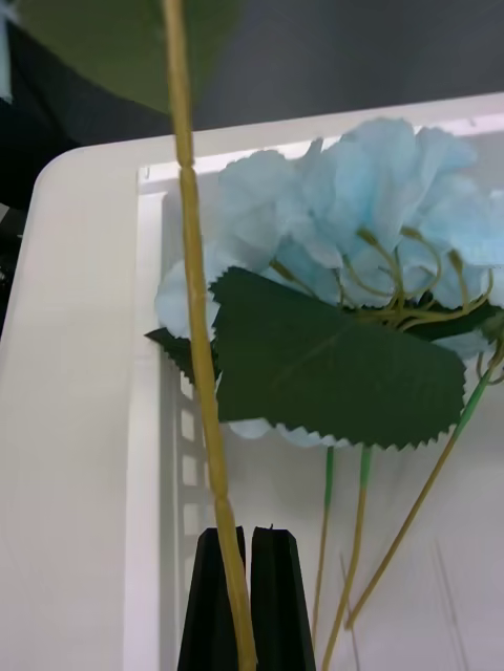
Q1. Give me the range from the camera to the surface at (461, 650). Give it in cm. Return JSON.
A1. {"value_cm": 23.3}

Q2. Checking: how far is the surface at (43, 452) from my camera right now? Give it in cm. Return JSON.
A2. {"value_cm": 31.7}

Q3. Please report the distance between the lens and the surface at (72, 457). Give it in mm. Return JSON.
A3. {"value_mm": 313}

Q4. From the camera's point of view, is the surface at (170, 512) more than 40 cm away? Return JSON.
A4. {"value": false}

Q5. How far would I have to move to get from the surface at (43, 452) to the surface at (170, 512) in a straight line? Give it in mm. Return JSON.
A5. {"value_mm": 173}

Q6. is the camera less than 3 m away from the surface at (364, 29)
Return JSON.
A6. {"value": true}

